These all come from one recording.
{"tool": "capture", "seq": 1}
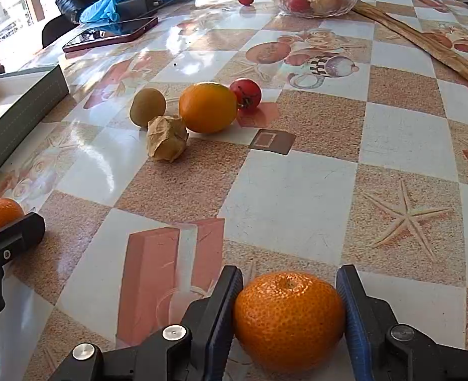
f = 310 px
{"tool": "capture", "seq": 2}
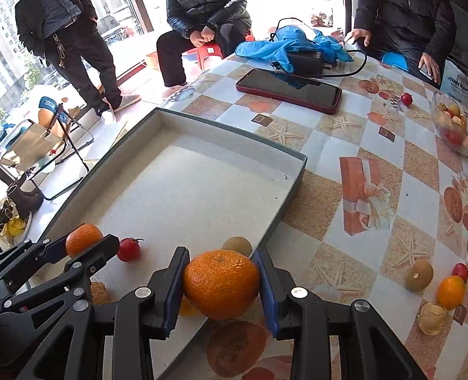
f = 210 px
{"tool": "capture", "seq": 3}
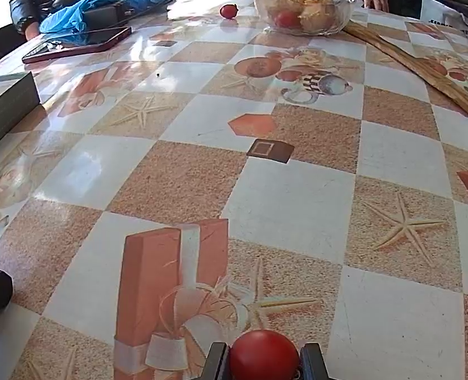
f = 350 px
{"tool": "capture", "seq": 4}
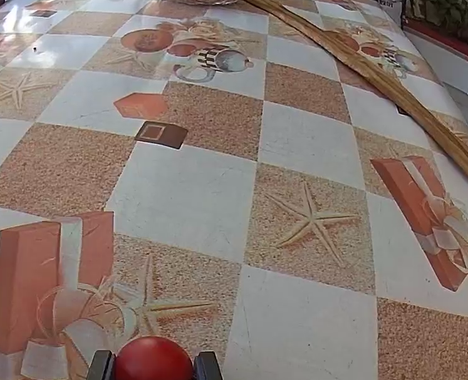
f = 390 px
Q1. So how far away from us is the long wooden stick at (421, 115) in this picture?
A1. about 27.1cm

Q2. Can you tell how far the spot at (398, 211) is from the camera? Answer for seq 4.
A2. about 20.0cm

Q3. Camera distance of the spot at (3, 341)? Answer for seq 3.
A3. about 12.4cm

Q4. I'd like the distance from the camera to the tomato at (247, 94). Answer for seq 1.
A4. about 20.0cm

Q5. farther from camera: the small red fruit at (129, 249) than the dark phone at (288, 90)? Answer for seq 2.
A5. no

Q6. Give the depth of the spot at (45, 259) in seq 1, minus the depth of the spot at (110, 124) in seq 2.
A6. -83.5cm

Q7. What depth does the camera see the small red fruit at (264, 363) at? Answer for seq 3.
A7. about 10.0cm

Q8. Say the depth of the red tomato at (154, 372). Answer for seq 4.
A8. about 9.9cm

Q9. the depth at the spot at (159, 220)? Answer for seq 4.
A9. about 16.3cm

